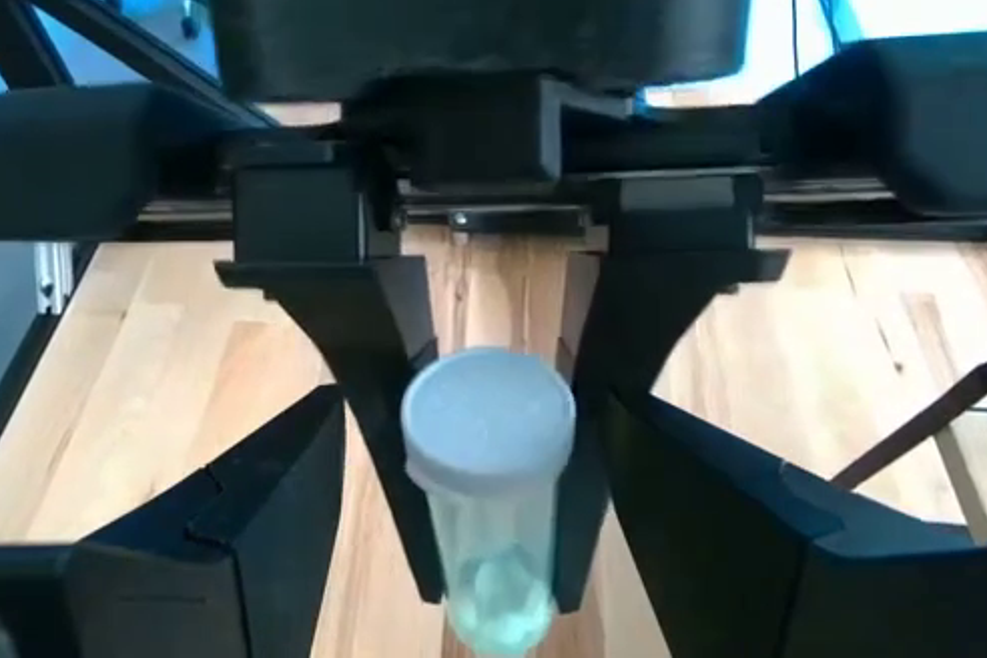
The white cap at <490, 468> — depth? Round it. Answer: From where the picture was taken, the white cap at <490, 468> is about 9 cm away.
